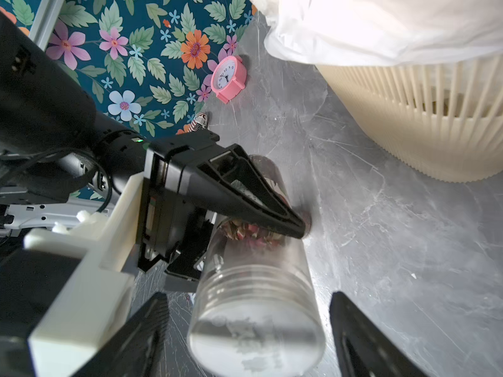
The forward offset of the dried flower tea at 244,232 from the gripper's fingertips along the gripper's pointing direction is 4.3cm.
